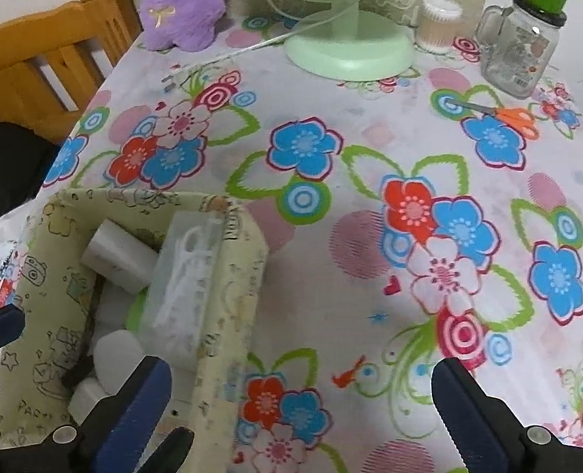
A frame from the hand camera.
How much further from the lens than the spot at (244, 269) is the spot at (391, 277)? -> about 6.8 cm
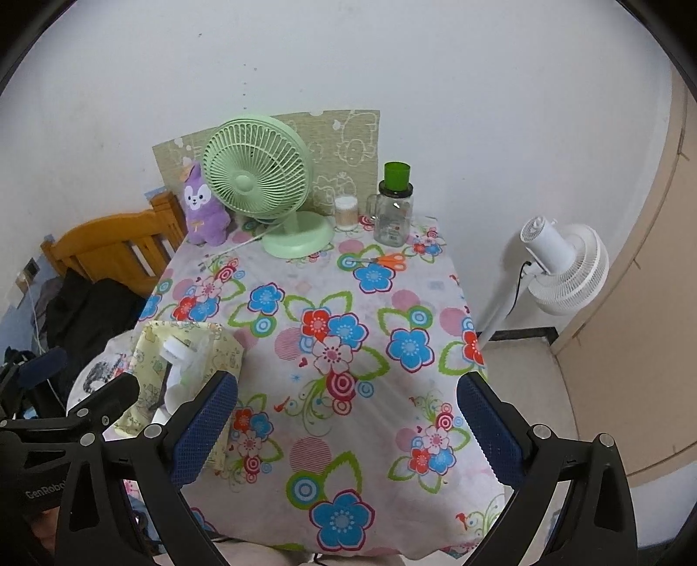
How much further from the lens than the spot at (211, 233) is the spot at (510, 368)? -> about 54.0 cm
